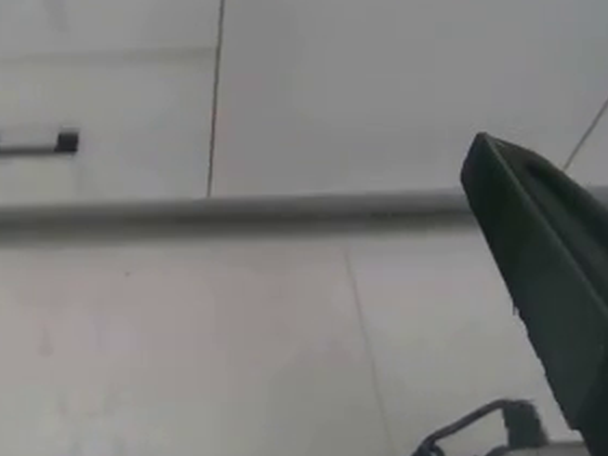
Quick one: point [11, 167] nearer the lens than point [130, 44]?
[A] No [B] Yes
[A] No
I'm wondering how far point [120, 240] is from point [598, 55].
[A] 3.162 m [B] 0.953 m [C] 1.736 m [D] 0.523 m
[D] 0.523 m
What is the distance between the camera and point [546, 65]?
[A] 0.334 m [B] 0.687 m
[B] 0.687 m
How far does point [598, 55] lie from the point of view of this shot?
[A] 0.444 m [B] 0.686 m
[B] 0.686 m
